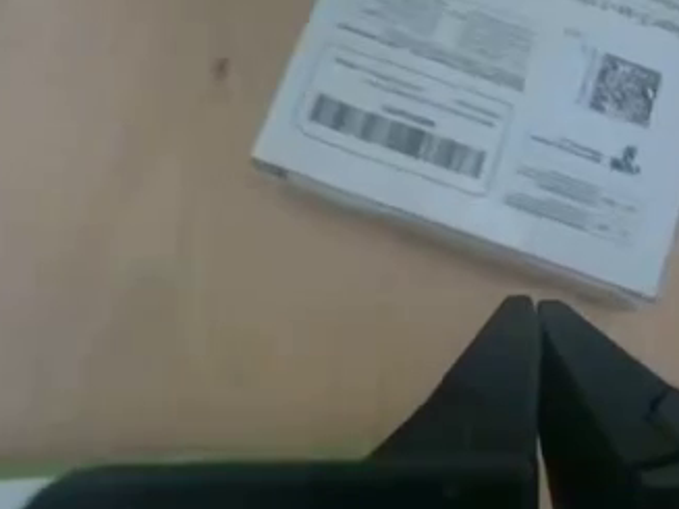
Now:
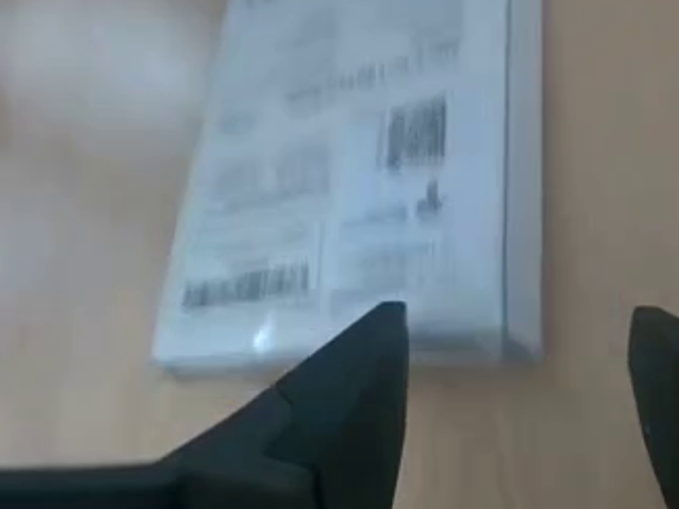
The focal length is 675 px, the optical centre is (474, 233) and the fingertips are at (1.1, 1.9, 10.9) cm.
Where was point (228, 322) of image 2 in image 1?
[368, 163]
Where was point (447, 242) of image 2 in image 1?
[633, 208]
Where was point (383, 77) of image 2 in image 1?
[603, 11]
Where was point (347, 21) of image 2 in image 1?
out of view
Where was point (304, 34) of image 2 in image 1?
out of view
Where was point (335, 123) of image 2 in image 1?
[541, 23]
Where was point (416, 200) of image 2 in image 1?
[612, 154]
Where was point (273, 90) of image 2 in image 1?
out of view
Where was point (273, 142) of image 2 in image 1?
out of view
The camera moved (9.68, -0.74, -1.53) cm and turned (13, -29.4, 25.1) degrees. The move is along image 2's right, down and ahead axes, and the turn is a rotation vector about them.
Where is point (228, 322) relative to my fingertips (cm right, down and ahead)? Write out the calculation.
In image 1: (368, 163)
Lens distortion: small
Corrected for the turn = (368, 163) rotated by (-13, 29.4, -25.1) degrees = (730, 290)
Shift in x = 730 - 228 = 502 px
Pixels from centre = 730 - 474 = 256 px
Depth = (focal length × move right - pixels from centre × move ahead) / shift = (675 × 9.68 - 256 × (-1.53)) / 502 = (6534 - (-391.68)) / 502 = 6925.68 / 502 = 13.8 cm
Right of the camera = (x - centre x) × depth / focal length = (228 - 474) × 13.8 / 675 = -5.0 cm
Down from the camera = (y - centre y) × depth / focal length = (322 - 233) × 13.8 / 675 = 1.8 cm
Offset = (right, down, depth) - fingertips = (-5.0, 1.8, 13.8) - (1.1, 1.9, 10.9) = (-6.1, -0.1, 2.9) cm
Between the fingers? no
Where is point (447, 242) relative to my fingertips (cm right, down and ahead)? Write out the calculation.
In image 1: (633, 208)
Lens distortion: small
Corrected for the turn = (633, 208) rotated by (-13, 29.4, -25.1) degrees = (1086, 197)
Shift in x = 1086 - 447 = 639 px
Pixels from centre = 1086 - 474 = 612 px
Depth = (focal length × move right - pixels from centre × move ahead) / shift = (675 × 9.68 - 612 × (-1.53)) / 639 = (6534 - (-936.36)) / 639 = 7470.36 / 639 = 11.7 cm
Right of the camera = (x - centre x) × depth / focal length = (447 - 474) × 11.7 / 675 = -0.5 cm
Down from the camera = (y - centre y) × depth / focal length = (242 - 233) × 11.7 / 675 = 0.2 cm
Offset = (right, down, depth) - fingertips = (-0.5, 0.2, 11.7) - (1.1, 1.9, 10.9) = (-1.6, -1.7, 0.8) cm
Between the fingers? maybe
